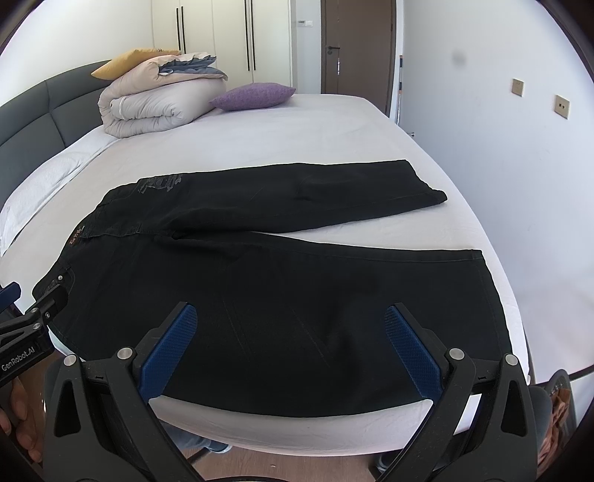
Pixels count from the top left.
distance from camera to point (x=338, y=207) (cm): 37.2
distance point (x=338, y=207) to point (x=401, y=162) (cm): 26.4
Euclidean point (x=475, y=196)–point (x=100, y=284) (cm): 141.6
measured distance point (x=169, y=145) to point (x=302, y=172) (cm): 65.5
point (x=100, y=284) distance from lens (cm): 26.2
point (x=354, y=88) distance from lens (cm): 233.8
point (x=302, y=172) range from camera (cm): 47.1
